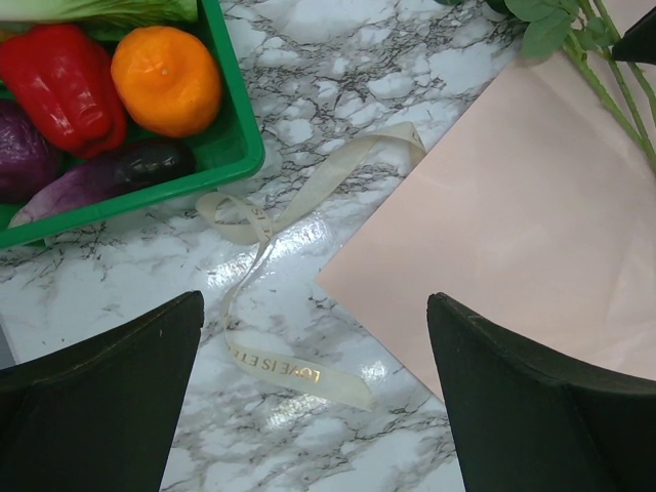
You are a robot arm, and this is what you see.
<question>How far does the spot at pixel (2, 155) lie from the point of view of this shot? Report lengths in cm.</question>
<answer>28.4cm</answer>
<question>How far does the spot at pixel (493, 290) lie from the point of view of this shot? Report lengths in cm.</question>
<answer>34.9cm</answer>
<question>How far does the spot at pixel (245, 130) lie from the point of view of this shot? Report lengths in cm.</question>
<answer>28.5cm</answer>
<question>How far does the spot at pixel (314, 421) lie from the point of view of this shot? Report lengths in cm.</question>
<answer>34.1cm</answer>
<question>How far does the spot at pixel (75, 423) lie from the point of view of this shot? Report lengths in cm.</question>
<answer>7.6cm</answer>
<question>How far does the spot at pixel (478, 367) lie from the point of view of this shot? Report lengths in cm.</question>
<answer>10.0cm</answer>
